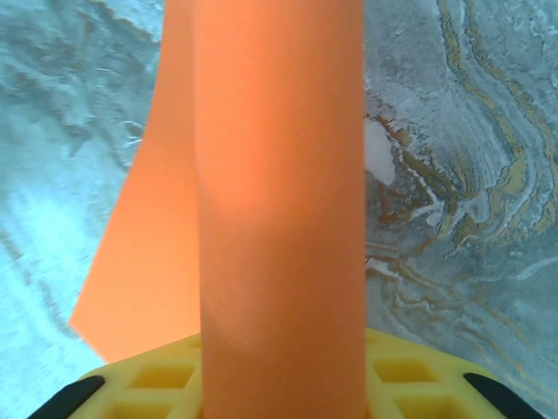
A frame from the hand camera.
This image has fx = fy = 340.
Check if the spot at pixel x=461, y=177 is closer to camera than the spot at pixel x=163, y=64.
yes
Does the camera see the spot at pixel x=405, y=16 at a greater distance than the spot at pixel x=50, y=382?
no
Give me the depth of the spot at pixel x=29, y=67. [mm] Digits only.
166
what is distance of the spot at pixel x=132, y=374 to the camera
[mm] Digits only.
65
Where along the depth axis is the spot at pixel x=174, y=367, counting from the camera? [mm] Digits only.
70
